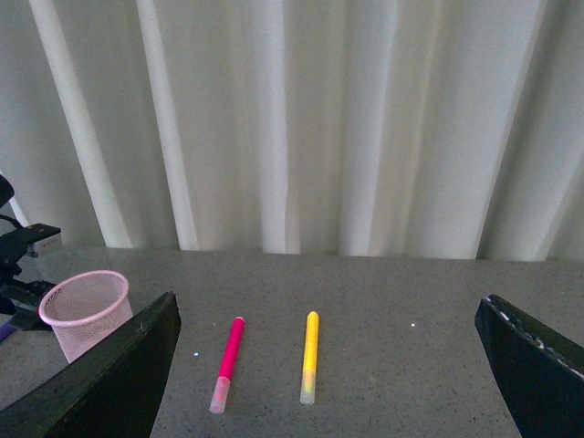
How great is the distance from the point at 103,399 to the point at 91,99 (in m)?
0.567

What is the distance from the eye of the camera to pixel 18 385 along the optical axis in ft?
1.362

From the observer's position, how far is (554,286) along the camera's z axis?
560 mm

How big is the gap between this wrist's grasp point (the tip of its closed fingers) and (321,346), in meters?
0.385

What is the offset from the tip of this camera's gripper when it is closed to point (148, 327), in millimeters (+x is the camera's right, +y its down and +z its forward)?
(-41, 1, -18)

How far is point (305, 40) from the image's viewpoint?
0.506 metres

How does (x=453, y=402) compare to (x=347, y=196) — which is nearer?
(x=453, y=402)

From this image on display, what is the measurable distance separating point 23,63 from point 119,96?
0.476 ft

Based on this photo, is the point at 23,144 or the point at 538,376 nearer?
the point at 538,376

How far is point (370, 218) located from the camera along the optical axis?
1.993ft

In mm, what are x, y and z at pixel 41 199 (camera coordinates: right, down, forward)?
(-449, -43, 644)

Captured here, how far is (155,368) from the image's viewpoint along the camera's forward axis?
8.6 cm

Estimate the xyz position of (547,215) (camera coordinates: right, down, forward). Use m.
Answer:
(0.407, -0.012, 0.573)

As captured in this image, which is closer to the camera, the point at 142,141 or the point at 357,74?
the point at 357,74

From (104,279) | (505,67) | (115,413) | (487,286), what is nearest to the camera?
(115,413)

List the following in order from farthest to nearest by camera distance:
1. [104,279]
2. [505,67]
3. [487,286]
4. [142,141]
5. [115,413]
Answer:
1. [142,141]
2. [487,286]
3. [505,67]
4. [104,279]
5. [115,413]

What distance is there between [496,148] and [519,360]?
0.527 metres

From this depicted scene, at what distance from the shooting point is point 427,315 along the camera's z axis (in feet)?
1.667

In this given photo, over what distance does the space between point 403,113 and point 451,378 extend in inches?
14.29

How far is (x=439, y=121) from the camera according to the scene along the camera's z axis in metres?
0.548

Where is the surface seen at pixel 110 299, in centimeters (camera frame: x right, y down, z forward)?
(-20.9, 8.8, 41.7)

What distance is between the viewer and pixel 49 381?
67mm

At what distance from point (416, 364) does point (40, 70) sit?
2.240 ft

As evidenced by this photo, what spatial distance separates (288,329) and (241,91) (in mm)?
363

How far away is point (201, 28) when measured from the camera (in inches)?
19.84

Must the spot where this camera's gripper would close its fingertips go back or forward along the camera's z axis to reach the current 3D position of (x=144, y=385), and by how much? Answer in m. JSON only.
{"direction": "back", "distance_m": 0.019}

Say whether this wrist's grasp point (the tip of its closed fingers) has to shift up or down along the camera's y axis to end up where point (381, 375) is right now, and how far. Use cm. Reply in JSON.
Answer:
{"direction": "down", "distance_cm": 15.4}
